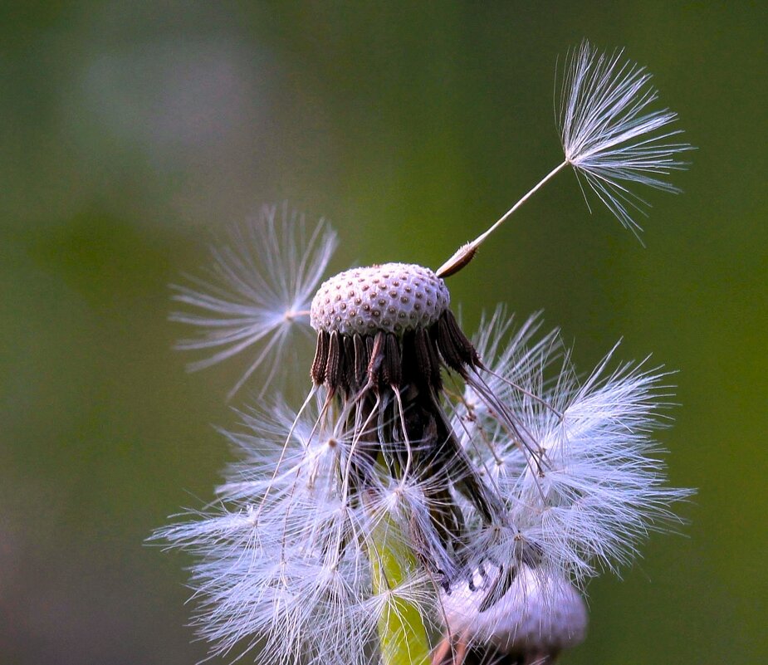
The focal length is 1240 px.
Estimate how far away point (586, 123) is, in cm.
7.0
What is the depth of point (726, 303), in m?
0.121
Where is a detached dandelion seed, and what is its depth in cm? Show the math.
Pixel: (256, 290)
Endpoints: (194, 369), (320, 222)
Size in the image = sqrt((320 - 194)^2 + (369 - 222)^2) = 194 px
Actual size: about 1.4 cm
Depth = focal length * actual size / size in the image = 1240 * 1.4 / 194 = 8.9 cm
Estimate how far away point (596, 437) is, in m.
0.069
